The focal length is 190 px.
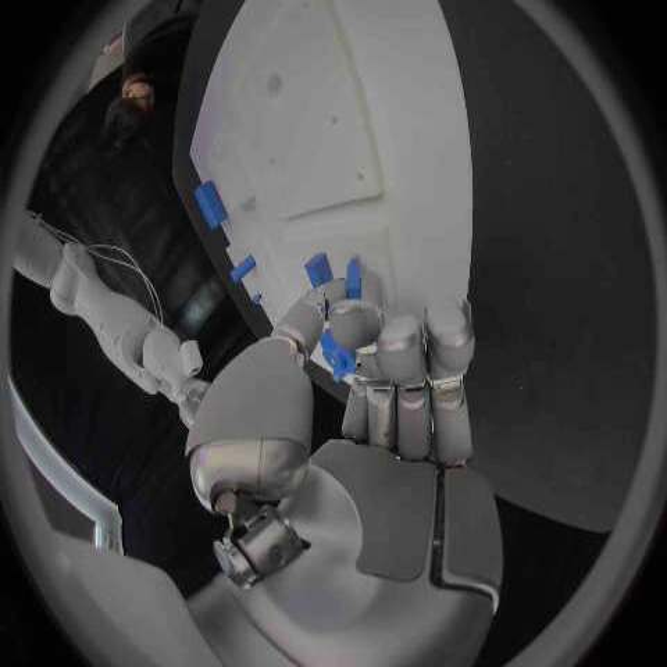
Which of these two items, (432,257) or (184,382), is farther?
(184,382)

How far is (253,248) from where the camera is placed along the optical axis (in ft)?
0.76

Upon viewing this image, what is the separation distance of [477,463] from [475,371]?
166 millimetres

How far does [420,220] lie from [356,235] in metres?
0.04

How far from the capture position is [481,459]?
0.18 metres

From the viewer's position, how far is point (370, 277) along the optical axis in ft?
0.44

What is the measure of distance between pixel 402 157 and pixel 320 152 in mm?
52

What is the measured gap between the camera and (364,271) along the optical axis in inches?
5.36

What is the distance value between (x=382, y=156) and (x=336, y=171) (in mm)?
30

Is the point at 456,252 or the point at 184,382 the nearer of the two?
the point at 456,252

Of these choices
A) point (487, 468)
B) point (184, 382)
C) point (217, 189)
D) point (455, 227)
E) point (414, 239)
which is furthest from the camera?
point (184, 382)

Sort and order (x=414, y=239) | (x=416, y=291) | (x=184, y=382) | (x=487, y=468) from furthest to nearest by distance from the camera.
(x=184, y=382), (x=487, y=468), (x=416, y=291), (x=414, y=239)

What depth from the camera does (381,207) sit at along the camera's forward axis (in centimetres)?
10.6

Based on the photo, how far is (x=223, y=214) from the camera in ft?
0.79

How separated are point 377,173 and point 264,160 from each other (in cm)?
11.4

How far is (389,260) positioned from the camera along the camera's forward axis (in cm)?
12.0

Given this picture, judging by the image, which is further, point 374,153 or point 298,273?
point 298,273

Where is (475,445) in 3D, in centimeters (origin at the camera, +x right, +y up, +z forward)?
(17.4, -11.1, 17.7)

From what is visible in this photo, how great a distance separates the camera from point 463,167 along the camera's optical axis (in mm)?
63

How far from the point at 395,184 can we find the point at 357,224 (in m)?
0.04

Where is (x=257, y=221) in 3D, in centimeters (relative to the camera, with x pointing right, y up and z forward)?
(-9.8, 11.2, 20.4)

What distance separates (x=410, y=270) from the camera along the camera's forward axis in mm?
118

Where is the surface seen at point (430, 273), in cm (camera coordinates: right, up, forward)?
(6.1, 3.2, 11.0)
